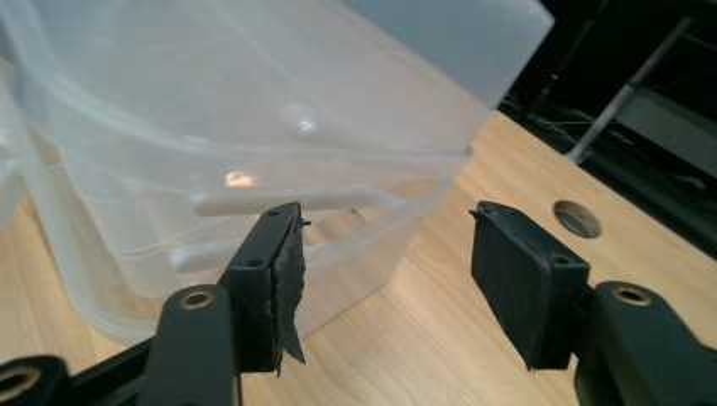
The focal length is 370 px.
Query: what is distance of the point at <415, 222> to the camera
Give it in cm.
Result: 22.5 cm
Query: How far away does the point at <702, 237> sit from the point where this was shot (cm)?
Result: 139.6 cm
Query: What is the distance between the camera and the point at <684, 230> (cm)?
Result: 140.8 cm
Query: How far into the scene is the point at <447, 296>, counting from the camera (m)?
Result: 0.269 m
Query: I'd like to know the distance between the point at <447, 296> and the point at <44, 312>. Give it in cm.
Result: 25.5 cm
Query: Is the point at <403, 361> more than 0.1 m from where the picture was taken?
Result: Yep
